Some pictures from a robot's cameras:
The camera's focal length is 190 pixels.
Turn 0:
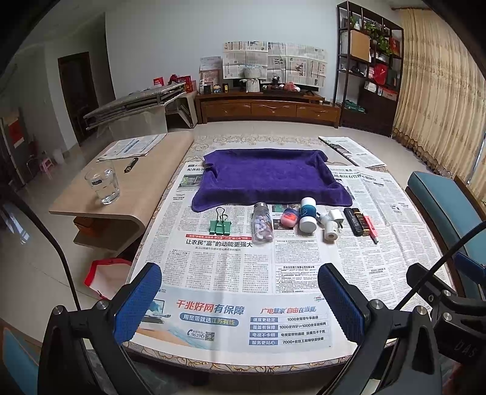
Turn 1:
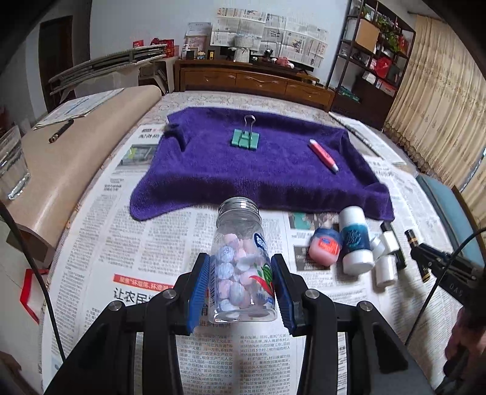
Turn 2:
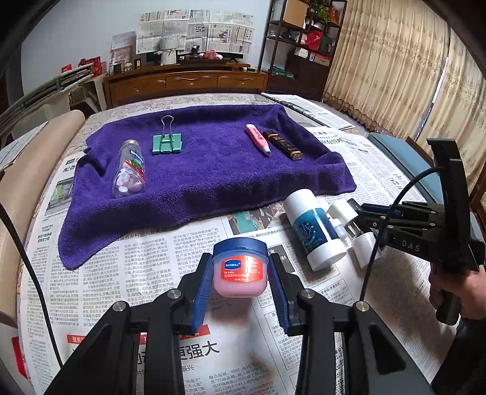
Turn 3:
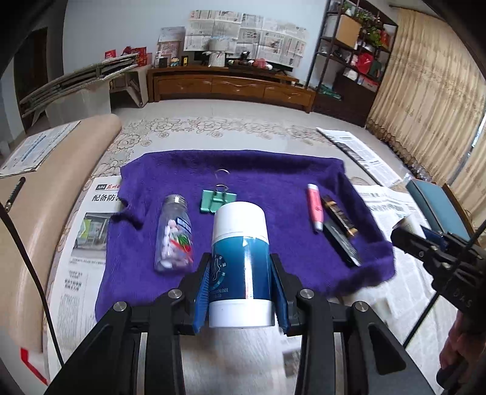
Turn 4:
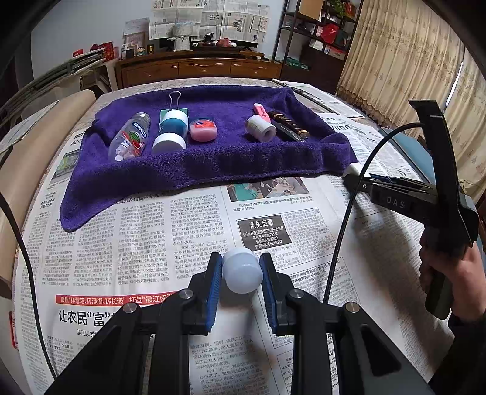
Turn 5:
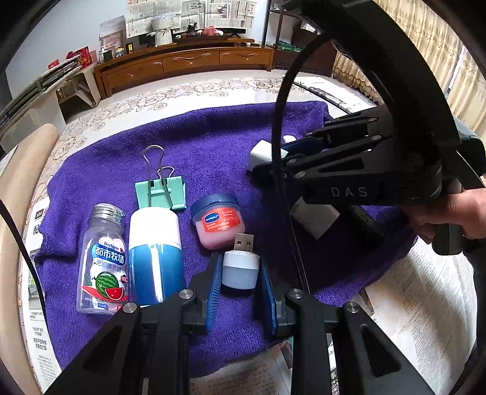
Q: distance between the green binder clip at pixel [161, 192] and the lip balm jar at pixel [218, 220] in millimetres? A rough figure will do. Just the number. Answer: 55
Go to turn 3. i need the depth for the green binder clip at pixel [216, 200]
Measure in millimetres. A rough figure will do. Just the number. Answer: 225
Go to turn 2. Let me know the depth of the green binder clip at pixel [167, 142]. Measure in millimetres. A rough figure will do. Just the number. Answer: 233
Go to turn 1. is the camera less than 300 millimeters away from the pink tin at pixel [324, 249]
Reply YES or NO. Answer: YES
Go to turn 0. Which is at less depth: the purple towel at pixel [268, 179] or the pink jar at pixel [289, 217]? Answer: pink jar
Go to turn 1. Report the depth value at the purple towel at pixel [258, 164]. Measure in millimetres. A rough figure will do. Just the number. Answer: 264
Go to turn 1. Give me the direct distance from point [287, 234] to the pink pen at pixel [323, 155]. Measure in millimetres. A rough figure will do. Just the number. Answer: 182
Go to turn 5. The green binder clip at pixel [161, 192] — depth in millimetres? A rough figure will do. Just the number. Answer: 139
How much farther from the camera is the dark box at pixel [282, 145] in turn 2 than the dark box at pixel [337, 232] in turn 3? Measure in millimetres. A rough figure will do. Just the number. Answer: 48
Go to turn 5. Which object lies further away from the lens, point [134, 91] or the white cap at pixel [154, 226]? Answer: point [134, 91]
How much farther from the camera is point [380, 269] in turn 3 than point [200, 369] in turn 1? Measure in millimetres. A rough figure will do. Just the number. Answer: 67
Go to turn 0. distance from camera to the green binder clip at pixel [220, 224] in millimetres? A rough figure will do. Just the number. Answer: 387
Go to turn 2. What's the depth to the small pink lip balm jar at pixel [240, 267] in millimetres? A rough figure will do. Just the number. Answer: 104
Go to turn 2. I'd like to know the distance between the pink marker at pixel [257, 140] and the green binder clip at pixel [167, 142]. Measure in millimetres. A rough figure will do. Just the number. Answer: 132
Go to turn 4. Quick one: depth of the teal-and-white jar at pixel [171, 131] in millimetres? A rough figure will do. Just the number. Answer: 171
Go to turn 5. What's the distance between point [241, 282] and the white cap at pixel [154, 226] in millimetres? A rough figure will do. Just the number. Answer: 60
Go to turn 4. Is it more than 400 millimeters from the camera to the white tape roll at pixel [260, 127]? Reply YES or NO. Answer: NO
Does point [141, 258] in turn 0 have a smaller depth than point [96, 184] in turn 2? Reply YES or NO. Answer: NO
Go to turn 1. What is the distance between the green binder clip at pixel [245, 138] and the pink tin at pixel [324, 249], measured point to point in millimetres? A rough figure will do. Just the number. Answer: 204
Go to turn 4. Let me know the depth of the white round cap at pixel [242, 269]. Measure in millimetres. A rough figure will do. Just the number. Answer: 101
